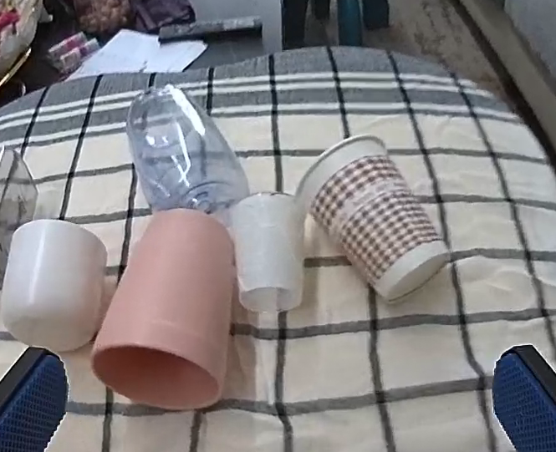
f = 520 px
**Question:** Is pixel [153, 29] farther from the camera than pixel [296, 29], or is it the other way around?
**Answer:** Pixel [296, 29].

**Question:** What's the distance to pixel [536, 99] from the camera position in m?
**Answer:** Approx. 0.956 m.

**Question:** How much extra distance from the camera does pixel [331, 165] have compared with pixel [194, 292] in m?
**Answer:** Approx. 0.051 m.

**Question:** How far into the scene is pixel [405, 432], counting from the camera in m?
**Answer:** Approx. 0.272 m.

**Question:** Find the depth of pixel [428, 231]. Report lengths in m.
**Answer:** Approx. 0.302 m.

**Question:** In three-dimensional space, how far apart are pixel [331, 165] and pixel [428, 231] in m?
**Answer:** Approx. 0.074 m.

